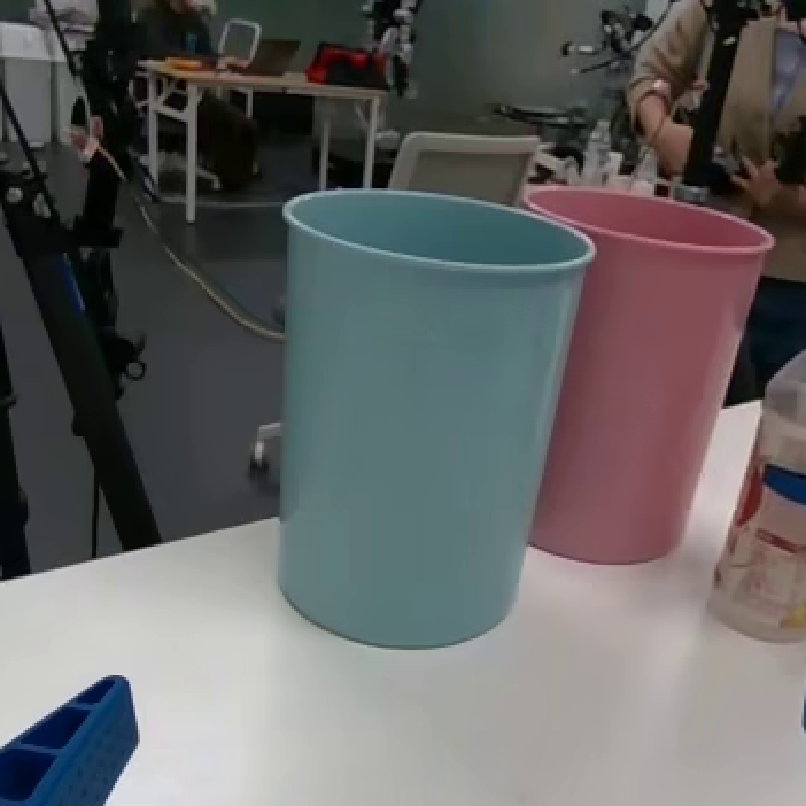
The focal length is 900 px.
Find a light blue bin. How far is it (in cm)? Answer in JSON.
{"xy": [423, 373], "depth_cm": 39.5}
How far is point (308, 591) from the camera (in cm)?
46.8
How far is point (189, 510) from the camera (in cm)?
216.0
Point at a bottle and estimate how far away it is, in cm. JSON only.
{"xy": [775, 566], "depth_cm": 50.8}
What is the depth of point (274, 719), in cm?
40.9
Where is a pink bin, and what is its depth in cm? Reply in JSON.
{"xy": [664, 311], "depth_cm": 50.4}
